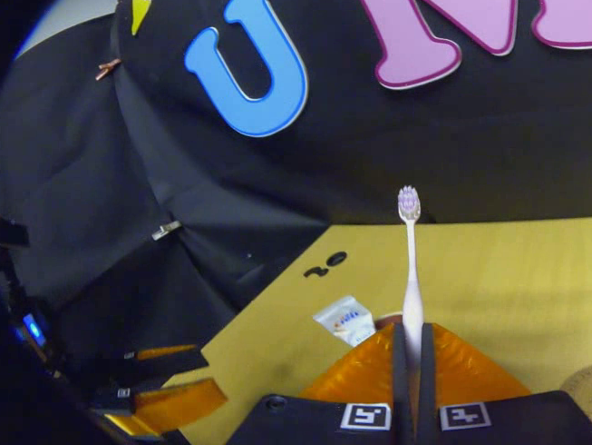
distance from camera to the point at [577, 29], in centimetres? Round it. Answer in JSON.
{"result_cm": 13}
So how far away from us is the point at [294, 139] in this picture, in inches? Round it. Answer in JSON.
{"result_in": 22}
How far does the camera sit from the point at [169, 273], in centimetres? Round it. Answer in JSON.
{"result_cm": 95}
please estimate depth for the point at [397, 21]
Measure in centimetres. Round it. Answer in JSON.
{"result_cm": 26}
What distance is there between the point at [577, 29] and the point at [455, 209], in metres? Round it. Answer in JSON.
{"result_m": 0.41}
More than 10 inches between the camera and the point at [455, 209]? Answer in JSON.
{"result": true}
